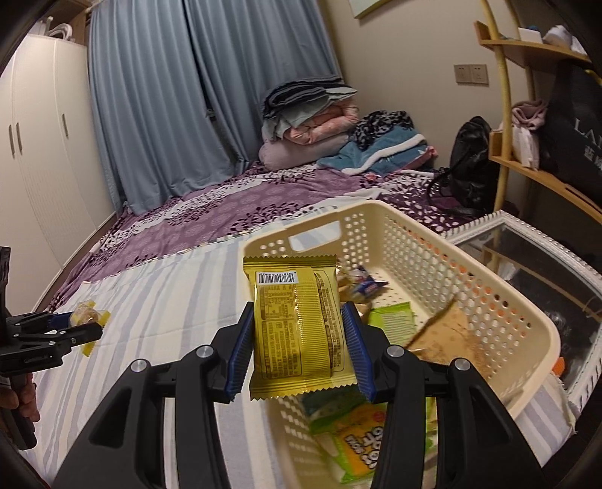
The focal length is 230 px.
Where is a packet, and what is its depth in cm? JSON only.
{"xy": [301, 354], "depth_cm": 9.9}
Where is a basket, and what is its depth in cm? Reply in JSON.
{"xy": [423, 269], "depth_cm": 23.1}
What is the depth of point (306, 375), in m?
0.10
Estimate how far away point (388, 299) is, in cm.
28.1
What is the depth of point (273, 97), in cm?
104.9
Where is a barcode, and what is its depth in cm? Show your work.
Position in the image: (285, 277)
Opposite edges: (256, 278), (297, 276)
Apparent size = sqrt((297 - 256)**2 + (278 - 276)**2) = 41 px
Actual size ~ 2.2 cm
Distance = focal length * actual size / apparent size = 230 * 2.2 / 41 = 12.3 cm
